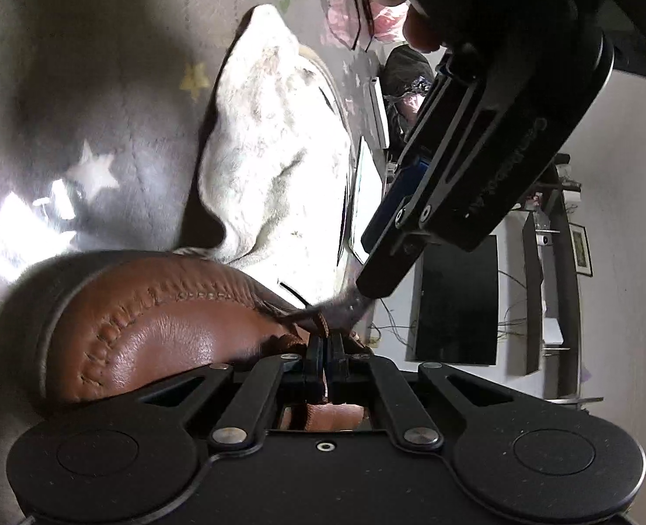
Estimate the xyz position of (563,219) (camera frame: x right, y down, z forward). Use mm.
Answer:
(1863, -336, 2006)

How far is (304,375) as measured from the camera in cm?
9.9

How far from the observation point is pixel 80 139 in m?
0.10

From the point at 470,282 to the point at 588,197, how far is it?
54.67 inches

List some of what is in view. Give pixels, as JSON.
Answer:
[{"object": "brown lace", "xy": [322, 327]}]

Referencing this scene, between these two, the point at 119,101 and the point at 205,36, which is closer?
the point at 119,101

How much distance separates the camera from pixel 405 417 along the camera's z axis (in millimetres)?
62

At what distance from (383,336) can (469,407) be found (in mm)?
2383

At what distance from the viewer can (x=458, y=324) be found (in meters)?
2.19

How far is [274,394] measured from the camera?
3.08 inches

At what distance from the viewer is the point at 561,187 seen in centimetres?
204.4

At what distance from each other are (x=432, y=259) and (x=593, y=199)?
162.1 centimetres

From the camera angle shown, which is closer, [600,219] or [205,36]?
[205,36]

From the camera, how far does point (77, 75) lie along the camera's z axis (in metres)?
0.09

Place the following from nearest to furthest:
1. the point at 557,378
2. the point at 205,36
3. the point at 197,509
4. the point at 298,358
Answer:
1. the point at 197,509
2. the point at 298,358
3. the point at 205,36
4. the point at 557,378

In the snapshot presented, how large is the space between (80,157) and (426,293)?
245.7 cm

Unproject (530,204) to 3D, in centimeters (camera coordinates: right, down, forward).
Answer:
(171.3, -47.9, 227.3)

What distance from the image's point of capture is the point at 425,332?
7.410ft
